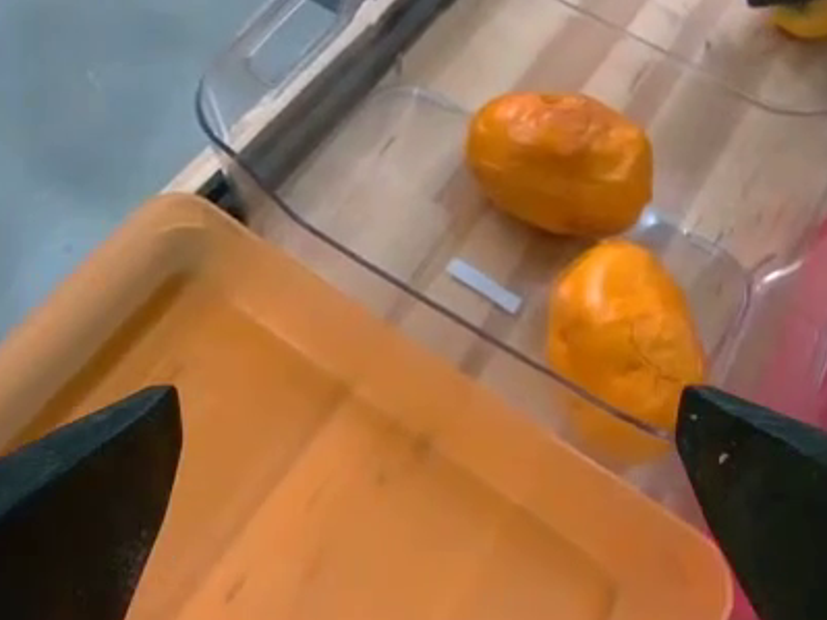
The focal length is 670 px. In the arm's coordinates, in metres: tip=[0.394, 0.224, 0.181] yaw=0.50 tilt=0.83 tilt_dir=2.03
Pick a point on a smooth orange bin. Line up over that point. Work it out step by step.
Smooth orange bin: at (268, 486)
Where the gripper would land: (385, 564)
Gap right in the image ≈ -0.049 m
Gap up in the image ≈ 0.030 m
Image right, in the arm's axes = (cos(yaw), sin(yaw)) = (cos(0.50), sin(0.50)) = (0.878, 0.479)
Image up, in the arm's axes = (-sin(yaw), cos(yaw)) = (-0.479, 0.878)
Move = gap right · image right + gap up · image up = -0.049 · (0.878, 0.479) + 0.030 · (-0.479, 0.878) = (-0.057, 0.003) m
New position = tip + move = (0.394, 0.224) + (-0.057, 0.003) = (0.337, 0.227) m
Length of the move = √((-0.057)² + 0.003²) = 0.057 m
Lined up already (within 0.02 m)? 0.057 ≥ 0.02, so no
